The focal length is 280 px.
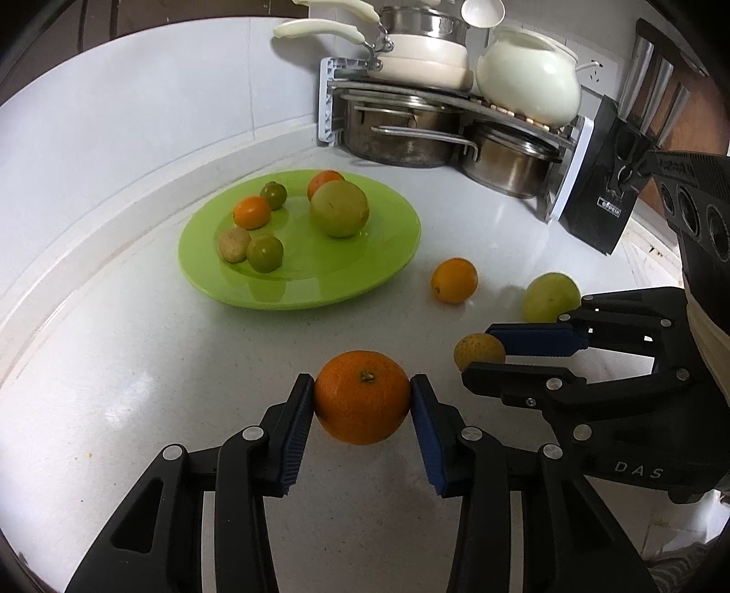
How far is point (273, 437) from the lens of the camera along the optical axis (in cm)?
7.8

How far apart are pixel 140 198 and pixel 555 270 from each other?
47.3 centimetres

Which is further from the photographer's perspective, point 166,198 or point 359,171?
point 359,171

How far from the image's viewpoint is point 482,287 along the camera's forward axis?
22.2 centimetres

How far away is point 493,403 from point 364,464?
0.087 metres

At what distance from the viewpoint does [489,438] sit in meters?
0.073

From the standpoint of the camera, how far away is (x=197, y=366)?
15.6cm

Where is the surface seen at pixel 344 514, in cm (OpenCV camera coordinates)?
(-0.8, 10.0, 11.0)

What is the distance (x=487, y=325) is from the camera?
19.4 cm

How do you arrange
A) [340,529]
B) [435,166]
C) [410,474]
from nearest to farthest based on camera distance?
[340,529]
[410,474]
[435,166]

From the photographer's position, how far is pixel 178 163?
25.7cm

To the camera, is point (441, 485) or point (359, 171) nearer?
point (441, 485)

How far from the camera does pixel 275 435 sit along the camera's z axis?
0.079m

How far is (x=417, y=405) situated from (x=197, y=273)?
0.179m

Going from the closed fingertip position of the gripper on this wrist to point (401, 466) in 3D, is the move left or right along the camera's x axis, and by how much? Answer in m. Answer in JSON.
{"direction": "right", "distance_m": 0.021}

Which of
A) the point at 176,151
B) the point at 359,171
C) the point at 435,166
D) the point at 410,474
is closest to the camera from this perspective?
the point at 410,474

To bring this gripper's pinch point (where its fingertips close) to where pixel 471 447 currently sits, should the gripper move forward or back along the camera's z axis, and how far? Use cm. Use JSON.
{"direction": "back", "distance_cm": 6.0}

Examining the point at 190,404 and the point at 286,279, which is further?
the point at 286,279

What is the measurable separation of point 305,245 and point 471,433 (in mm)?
201

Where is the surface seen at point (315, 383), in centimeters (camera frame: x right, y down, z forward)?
(-2.0, 3.1, 11.3)

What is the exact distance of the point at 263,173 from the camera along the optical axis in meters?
0.354

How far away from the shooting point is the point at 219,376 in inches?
6.04

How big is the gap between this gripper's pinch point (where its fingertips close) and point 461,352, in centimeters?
5.4

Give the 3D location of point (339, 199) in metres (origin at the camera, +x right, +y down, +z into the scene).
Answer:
(-0.018, -0.088, 0.212)

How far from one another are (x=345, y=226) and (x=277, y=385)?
5.32 inches

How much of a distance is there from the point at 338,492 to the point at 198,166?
0.368 m

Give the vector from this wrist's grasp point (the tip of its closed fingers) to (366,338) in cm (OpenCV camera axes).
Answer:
(0.3, -1.6, 5.0)
